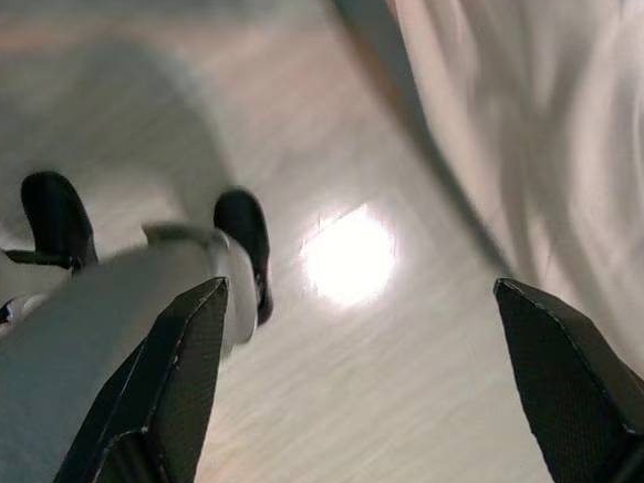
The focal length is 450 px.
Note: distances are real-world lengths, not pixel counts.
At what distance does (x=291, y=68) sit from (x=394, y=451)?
594 millimetres

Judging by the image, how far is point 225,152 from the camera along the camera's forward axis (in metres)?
0.605

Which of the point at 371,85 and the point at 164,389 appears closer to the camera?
the point at 164,389

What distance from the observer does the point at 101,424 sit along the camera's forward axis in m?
0.069

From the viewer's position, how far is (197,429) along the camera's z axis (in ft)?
0.285

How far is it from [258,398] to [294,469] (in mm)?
132

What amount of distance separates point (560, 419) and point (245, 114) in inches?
22.51

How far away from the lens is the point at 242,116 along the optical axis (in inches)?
23.50

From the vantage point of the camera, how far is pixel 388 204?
0.630 m

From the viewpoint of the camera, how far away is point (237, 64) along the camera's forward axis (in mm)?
577

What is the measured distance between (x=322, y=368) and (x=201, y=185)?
0.320 metres

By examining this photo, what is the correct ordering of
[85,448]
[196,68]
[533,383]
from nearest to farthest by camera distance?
[85,448] → [533,383] → [196,68]

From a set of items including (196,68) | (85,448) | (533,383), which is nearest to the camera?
(85,448)

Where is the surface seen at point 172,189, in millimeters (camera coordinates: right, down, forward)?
(-202, -69, 600)

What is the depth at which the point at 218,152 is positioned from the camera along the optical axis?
0.605 meters

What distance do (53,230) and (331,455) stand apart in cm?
51.4

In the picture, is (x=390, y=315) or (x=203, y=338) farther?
(x=390, y=315)

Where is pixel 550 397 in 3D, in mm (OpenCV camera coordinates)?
(44, 30, 86)

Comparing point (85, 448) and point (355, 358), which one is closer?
point (85, 448)

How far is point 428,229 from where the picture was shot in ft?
2.095

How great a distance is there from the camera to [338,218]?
0.629 meters

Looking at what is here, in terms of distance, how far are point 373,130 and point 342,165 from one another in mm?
64

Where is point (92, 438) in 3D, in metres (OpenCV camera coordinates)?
(-0.034, 0.029, 0.067)
